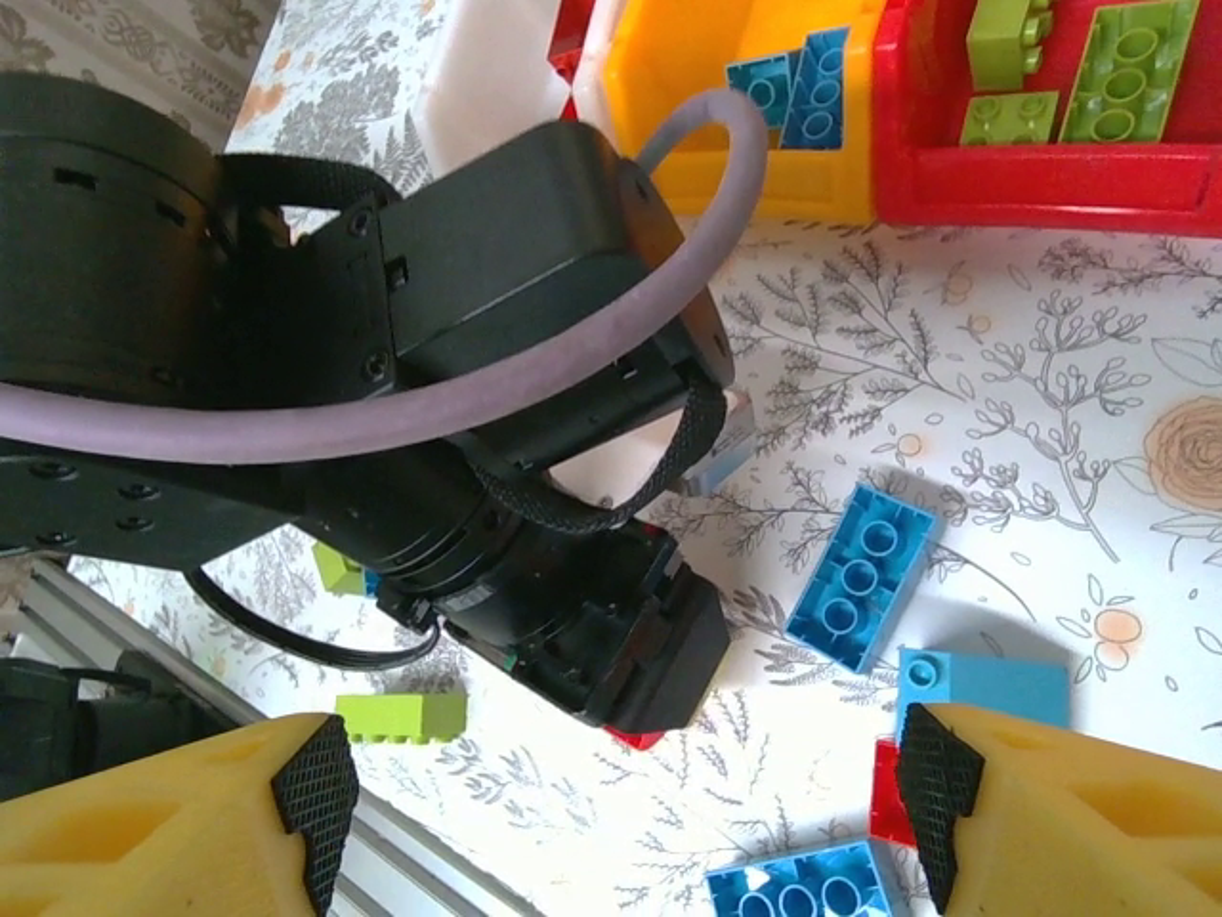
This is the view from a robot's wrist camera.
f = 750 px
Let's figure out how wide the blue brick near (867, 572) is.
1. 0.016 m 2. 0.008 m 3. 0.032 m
3
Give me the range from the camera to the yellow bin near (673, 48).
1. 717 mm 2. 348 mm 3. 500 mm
2
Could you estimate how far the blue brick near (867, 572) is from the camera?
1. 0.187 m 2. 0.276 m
2
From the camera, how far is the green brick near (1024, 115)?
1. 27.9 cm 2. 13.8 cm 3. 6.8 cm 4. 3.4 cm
1
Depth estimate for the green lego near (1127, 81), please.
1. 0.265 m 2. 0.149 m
1
